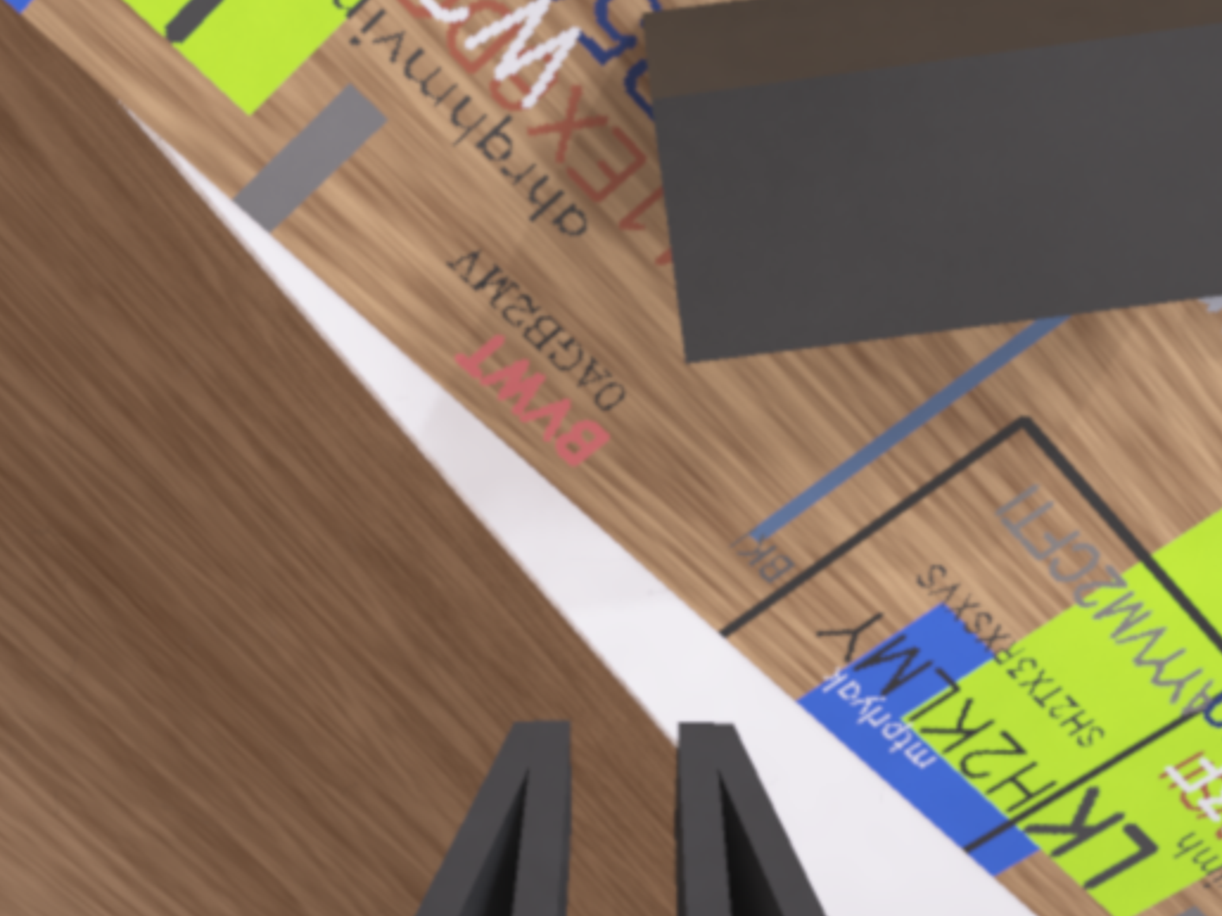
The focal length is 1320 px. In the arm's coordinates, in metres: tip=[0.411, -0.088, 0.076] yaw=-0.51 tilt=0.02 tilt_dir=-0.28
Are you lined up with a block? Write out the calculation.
Block: at (1026, 141)
Spot straight below the gripper: (613, 195)
Gap right in the picture ≈ 0.051 m
Gap up in the picture ≈ 0.025 m
Picture right, in the arm's axes = (cos(yaw), sin(yaw)) = (cos(-0.51), sin(-0.51)) = (0.873, -0.488)
Picture up, in the arm's axes = (-sin(yaw), cos(yaw)) = (0.488, 0.873)
Move = gap right · picture right + gap up · picture up = 0.051 · (0.873, -0.488) + 0.025 · (0.488, 0.873) = (0.057, -0.003) m
New position = tip + move = (0.411, -0.088) + (0.057, -0.003) = (0.468, -0.091) m
Length of the move = √(0.057² + (-0.003)²) = 0.057 m
Lined up (within 0.02 m)? 0.057 ≥ 0.02, so no
